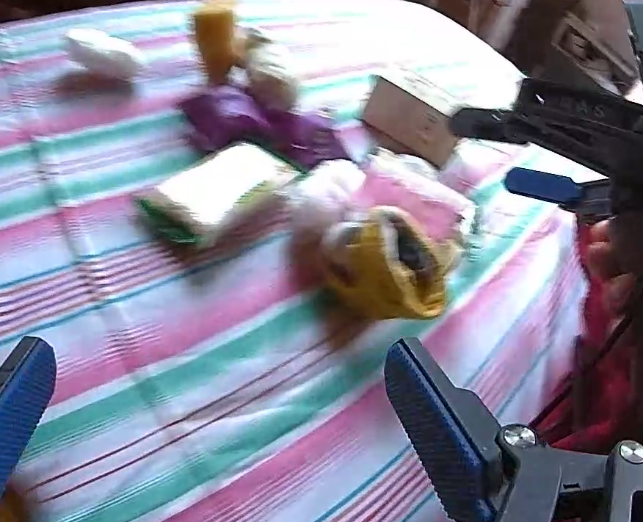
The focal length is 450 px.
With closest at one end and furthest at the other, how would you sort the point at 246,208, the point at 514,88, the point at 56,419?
the point at 56,419 < the point at 246,208 < the point at 514,88

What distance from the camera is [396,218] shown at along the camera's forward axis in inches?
9.18

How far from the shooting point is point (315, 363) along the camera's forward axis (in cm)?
23.9

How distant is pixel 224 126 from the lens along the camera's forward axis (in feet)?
0.979

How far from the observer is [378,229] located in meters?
0.226

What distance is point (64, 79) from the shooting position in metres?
0.298

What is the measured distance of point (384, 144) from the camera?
1.300 feet

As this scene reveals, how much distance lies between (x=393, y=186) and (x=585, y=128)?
4.64 inches

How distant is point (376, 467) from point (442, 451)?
140 millimetres

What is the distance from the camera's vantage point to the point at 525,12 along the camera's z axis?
6.979 ft

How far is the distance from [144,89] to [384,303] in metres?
0.254

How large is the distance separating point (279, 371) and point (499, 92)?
54.8cm

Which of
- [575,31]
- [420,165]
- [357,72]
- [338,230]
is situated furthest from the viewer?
[575,31]

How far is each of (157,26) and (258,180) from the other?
249 mm

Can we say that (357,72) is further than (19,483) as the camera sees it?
Yes

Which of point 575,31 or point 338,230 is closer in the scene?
point 338,230

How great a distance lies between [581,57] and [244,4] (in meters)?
2.405

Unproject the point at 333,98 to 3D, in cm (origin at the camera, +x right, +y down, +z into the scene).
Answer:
(1.5, -15.3, 41.2)

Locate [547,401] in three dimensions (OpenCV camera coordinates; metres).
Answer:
(0.164, 0.101, 0.282)

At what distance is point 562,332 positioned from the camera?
12.92 inches

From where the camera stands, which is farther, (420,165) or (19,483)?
(420,165)

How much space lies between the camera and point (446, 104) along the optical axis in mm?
383

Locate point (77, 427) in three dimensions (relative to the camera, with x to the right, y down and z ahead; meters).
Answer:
(-0.104, 0.078, 0.170)
